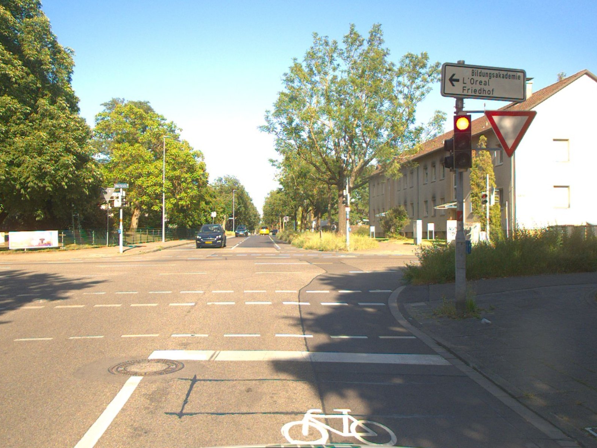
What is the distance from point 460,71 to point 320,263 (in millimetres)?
13179

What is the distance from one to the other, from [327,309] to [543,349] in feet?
13.9

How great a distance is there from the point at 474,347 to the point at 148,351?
3.92 m

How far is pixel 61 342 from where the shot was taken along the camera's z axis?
7702 millimetres

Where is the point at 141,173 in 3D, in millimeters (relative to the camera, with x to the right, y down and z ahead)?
(-13176, -4019, 50135)

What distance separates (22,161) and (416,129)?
82.1 feet

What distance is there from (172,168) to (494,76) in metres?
47.7

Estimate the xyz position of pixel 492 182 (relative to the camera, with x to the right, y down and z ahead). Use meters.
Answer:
(10.80, -2.22, 33.91)

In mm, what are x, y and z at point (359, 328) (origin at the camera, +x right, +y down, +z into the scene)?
(893, 1453, 8850)

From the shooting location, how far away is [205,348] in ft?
23.9

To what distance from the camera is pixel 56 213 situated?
3731cm

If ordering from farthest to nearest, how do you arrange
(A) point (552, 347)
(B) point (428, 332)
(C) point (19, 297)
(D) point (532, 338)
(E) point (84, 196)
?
1. (E) point (84, 196)
2. (C) point (19, 297)
3. (B) point (428, 332)
4. (D) point (532, 338)
5. (A) point (552, 347)

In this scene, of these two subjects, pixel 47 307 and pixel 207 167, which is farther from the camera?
pixel 207 167

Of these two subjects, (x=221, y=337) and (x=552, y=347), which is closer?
(x=552, y=347)

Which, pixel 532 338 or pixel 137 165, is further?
pixel 137 165

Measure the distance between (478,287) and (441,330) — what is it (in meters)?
4.18

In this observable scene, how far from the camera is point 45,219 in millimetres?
33205

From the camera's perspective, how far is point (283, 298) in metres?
12.0

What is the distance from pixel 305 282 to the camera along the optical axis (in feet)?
49.9

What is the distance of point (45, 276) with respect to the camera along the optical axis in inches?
713

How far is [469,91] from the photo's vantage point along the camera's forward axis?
32.0 ft

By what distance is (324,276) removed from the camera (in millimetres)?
16939

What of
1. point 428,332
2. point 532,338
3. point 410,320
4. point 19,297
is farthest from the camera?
point 19,297
